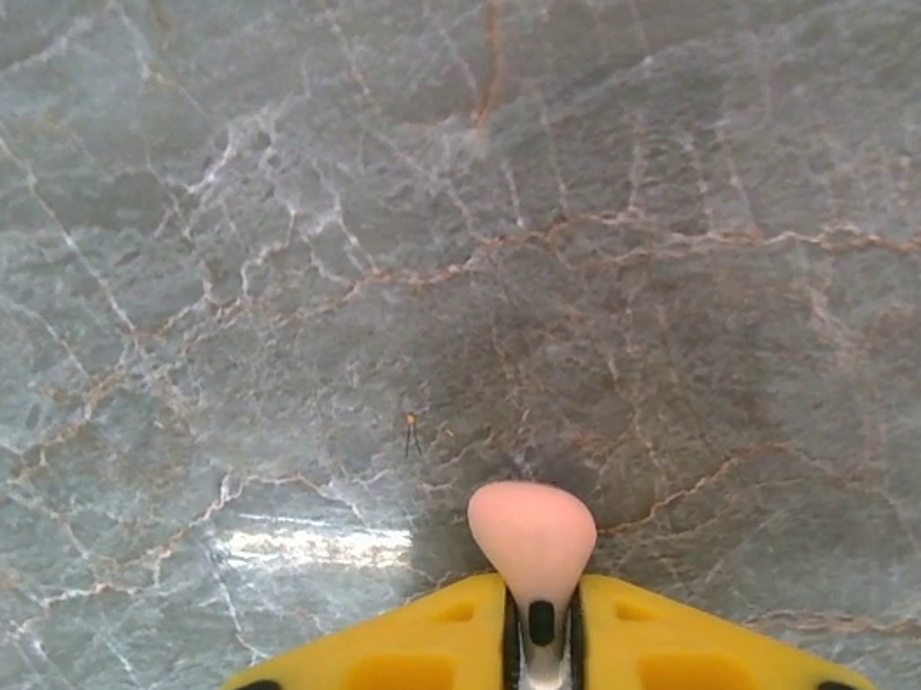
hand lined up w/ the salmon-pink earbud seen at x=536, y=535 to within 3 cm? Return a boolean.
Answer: True
